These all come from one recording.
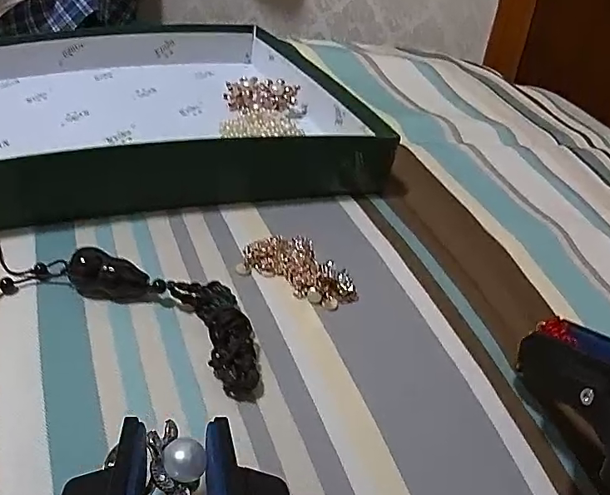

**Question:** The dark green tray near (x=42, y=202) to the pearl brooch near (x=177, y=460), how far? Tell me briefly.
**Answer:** About 139 mm apart.

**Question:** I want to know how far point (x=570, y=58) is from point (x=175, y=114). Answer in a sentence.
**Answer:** I get 807 mm.

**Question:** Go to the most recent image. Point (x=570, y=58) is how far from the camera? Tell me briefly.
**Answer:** Approximately 808 mm.

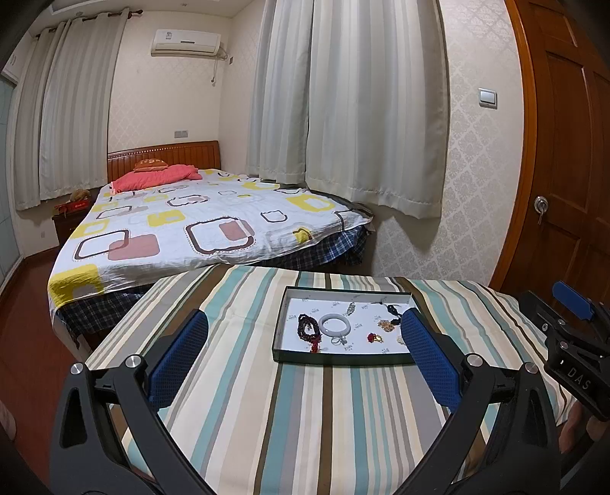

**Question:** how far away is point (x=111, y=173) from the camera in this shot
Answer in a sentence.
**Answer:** The depth is 1771 mm.

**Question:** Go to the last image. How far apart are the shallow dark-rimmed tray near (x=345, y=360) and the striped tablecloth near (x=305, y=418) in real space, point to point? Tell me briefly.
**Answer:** ~132 mm

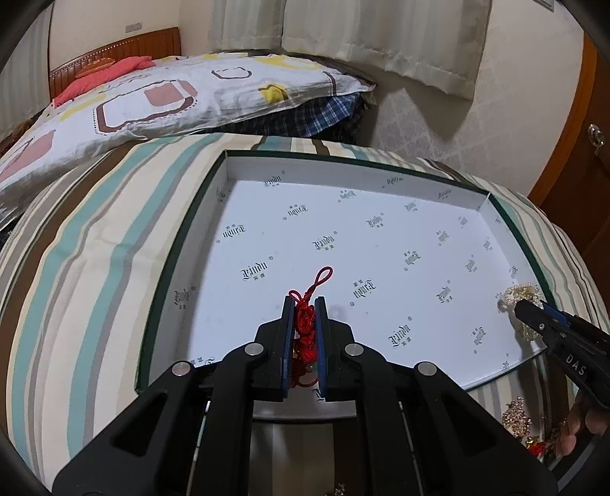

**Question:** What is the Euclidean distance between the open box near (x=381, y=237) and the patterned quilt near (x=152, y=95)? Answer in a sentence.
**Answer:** They're about 595 mm apart.

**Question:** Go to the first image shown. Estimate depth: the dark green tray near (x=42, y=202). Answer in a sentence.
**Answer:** I'd estimate 199 mm.

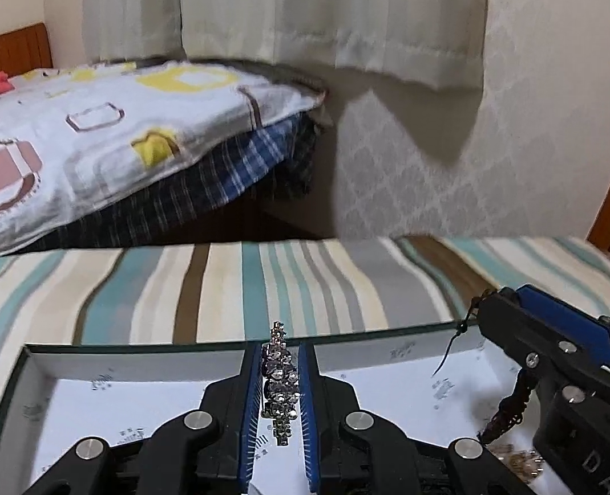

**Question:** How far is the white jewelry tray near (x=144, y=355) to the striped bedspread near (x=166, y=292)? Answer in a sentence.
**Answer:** I get 86 mm.

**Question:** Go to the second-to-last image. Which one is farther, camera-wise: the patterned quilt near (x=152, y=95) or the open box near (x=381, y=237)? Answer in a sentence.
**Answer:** The patterned quilt is further away.

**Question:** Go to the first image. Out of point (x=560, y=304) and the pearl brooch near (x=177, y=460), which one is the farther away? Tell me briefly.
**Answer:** Farther: point (x=560, y=304)

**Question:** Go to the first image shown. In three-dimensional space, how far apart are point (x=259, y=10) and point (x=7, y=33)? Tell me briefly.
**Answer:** Roughly 482 mm.

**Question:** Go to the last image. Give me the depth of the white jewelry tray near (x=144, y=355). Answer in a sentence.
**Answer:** It's about 183 mm away.

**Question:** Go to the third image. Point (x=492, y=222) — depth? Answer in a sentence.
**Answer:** I'd estimate 233 mm.

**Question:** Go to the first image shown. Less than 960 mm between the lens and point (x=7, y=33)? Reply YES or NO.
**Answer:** YES.

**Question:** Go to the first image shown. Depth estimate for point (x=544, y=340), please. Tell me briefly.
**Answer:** Close to 171 mm.

